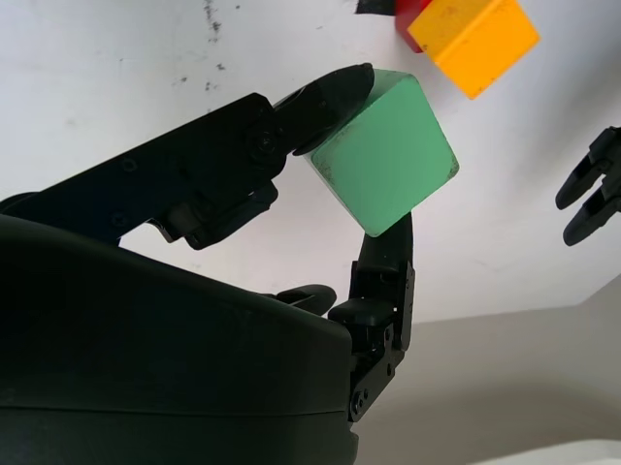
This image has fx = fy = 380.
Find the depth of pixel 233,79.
30.9 cm

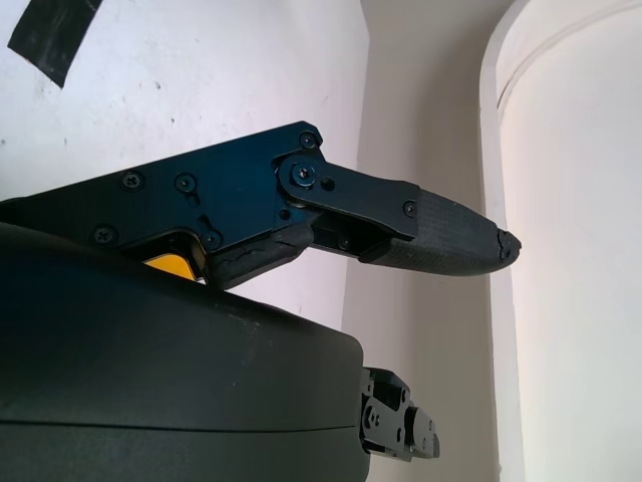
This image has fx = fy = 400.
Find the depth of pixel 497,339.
64.6 cm

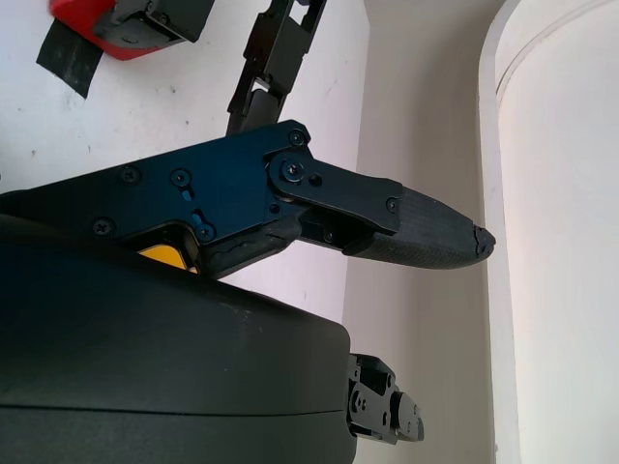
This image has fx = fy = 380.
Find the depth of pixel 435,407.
64.0 cm

